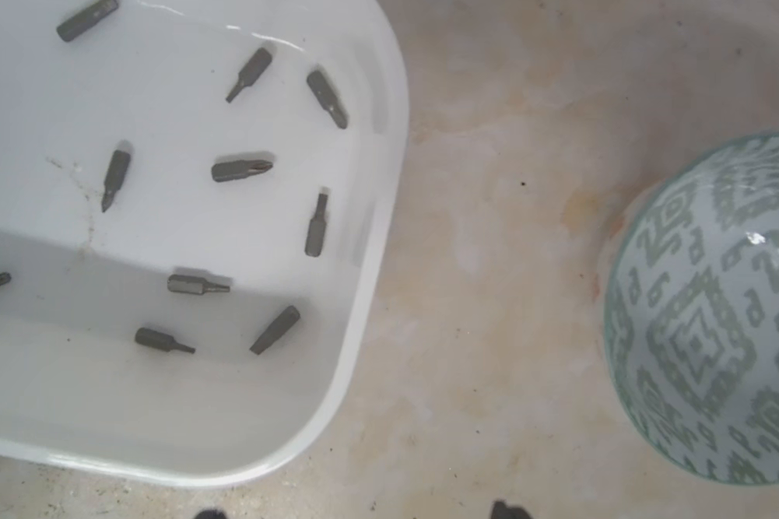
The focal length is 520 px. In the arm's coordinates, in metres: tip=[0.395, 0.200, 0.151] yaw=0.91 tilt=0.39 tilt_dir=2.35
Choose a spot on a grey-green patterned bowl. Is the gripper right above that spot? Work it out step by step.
Grey-green patterned bowl: pixel (764, 312)
Where the gripper would land: (354, 359)
Gap right in the picture ≈ 0.180 m
Gap up in the picture ≈ 0.001 m
Picture right, in the arm's axes = (cos(yaw), sin(yaw)) = (cos(0.91), sin(0.91)) = (0.614, 0.790)
Picture up, in the arm's axes = (-sin(yaw), cos(yaw)) = (-0.790, 0.614)
Move = gap right × picture right + gap up × picture up = 0.180 × (0.614, 0.790) + 0.001 × (-0.790, 0.614) = (0.110, 0.143) m
Target = tip + move = (0.395, 0.200) + (0.110, 0.143) = (0.505, 0.343) m
Length of the move = √(0.110² + 0.143²) = 0.180 m
Lined up (within 0.02 m)? 0.180 ≥ 0.02, so no
